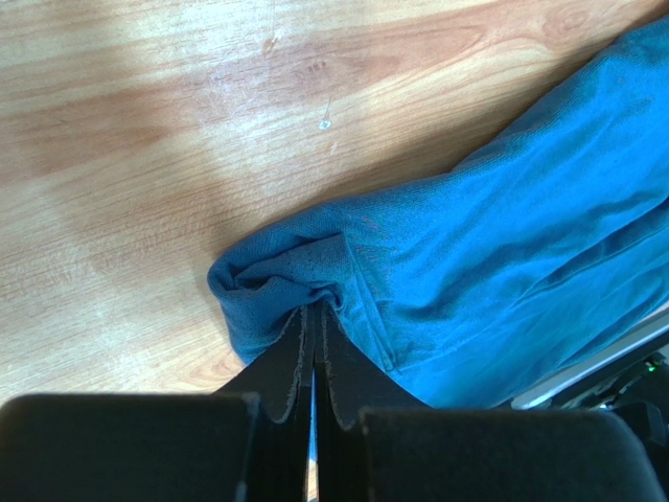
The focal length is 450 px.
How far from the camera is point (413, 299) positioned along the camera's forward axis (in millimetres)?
182

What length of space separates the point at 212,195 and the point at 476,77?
8.6 centimetres

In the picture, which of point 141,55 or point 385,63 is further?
point 385,63

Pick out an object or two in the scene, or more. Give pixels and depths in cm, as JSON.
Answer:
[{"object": "teal t-shirt", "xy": [513, 229], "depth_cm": 18.6}]

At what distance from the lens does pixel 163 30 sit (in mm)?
91

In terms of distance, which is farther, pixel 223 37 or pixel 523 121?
pixel 523 121

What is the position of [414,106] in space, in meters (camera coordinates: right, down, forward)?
(0.023, -0.043, 0.134)

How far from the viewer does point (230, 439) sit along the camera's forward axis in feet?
0.10

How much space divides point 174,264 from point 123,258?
1.4cm

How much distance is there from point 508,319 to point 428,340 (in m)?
0.05

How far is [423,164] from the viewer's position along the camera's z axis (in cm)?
15.1

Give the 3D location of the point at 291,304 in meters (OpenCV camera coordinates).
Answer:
(-0.013, 0.017, 0.139)

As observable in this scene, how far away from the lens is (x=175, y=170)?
0.362 ft

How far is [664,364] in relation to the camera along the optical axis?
414mm

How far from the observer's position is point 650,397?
0.40m

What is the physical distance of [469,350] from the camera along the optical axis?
0.768ft

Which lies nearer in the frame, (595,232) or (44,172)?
(44,172)

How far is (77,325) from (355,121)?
0.10 metres
